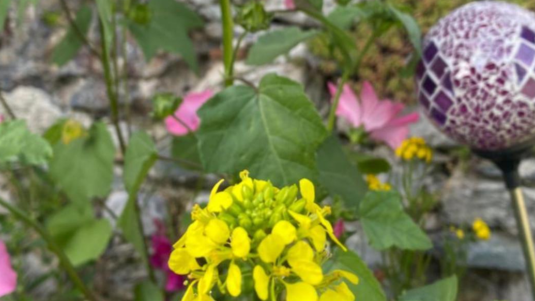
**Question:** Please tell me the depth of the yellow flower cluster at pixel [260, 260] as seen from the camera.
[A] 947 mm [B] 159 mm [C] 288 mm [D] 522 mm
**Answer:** C

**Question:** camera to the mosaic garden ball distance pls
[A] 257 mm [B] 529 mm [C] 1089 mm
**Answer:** B

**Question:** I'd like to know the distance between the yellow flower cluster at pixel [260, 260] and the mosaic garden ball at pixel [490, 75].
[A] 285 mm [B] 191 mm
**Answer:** A

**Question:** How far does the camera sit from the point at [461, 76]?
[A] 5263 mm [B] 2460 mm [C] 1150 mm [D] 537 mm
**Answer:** D

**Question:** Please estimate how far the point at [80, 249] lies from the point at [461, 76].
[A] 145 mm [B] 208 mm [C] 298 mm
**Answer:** C

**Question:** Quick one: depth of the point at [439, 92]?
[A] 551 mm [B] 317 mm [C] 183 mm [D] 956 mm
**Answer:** A

